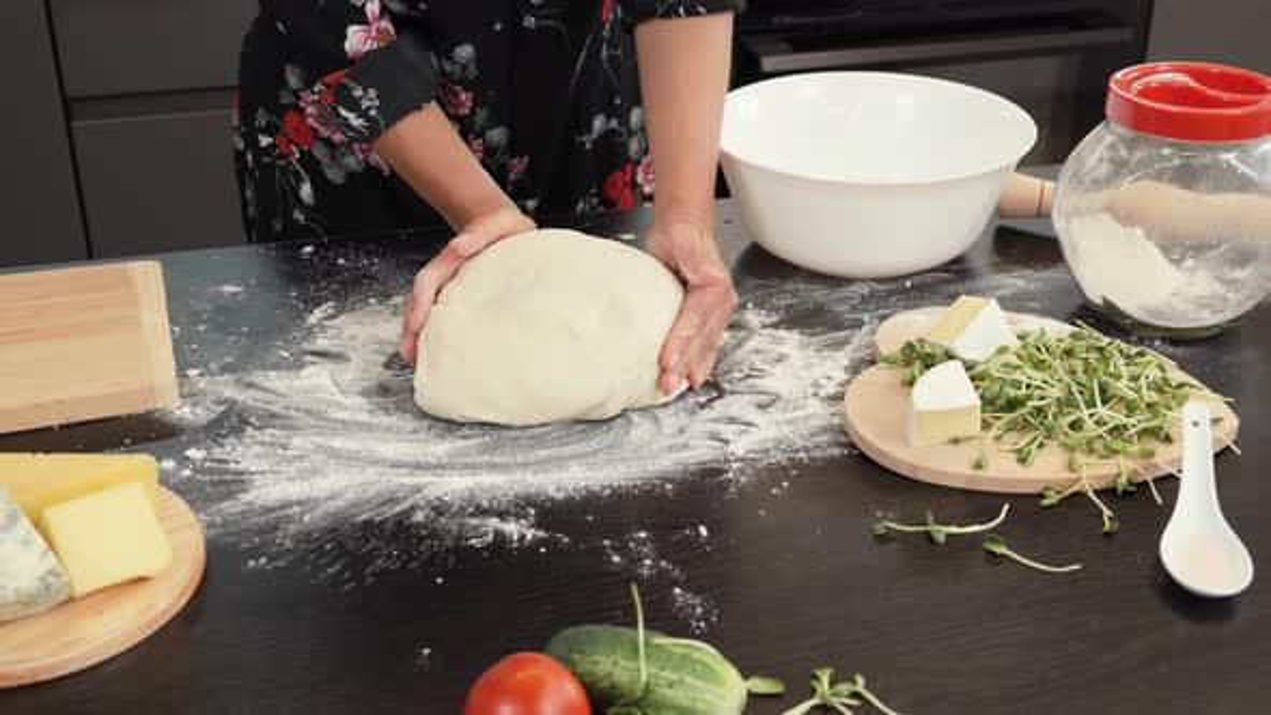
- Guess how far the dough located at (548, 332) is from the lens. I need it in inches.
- 64.0 in
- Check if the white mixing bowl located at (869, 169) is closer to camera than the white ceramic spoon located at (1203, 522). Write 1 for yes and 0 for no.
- 0
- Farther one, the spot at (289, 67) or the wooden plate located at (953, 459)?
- the spot at (289, 67)
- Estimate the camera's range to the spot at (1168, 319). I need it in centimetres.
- 171.0 cm
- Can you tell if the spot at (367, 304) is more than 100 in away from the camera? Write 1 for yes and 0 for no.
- 0
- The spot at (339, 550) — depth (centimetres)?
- 146.2 cm
